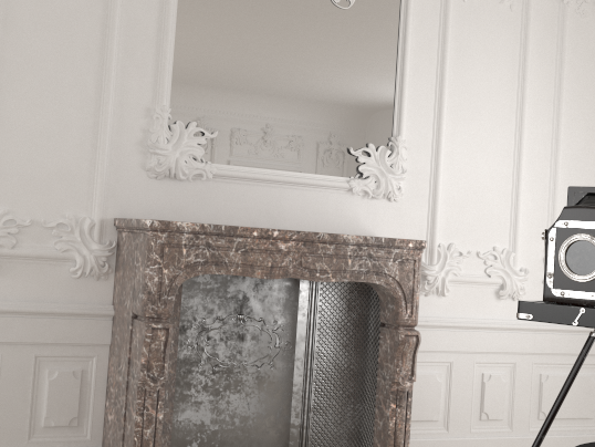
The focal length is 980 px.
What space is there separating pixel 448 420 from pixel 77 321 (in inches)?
89.7

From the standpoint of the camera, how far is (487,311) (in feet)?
19.2

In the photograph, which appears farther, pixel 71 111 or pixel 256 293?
pixel 256 293

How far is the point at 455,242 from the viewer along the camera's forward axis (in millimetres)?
5725

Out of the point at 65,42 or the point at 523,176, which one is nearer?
the point at 65,42

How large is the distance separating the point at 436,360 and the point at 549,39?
2076mm

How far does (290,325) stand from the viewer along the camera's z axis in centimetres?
535

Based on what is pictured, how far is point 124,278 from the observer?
462cm

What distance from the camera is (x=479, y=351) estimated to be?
579 centimetres

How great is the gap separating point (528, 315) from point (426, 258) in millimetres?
1599

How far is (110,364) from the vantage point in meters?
4.72

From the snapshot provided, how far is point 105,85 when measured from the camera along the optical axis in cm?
470

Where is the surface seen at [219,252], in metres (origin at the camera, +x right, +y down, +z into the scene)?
(-0.36, 0.13, 4.51)

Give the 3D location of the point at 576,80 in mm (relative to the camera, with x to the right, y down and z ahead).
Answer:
(1725, -890, 6146)

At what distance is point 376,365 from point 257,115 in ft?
4.72

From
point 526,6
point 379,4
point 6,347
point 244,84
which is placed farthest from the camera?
point 526,6

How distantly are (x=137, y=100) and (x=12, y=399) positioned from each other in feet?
5.10

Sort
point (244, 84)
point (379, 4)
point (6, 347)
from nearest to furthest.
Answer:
point (6, 347) < point (244, 84) < point (379, 4)

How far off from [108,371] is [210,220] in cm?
91

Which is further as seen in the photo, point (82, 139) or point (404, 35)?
point (404, 35)

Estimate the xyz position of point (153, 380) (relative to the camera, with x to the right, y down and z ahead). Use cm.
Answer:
(-65, 70, 437)

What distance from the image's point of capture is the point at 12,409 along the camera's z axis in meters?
4.53

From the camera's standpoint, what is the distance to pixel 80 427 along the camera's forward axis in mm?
4688
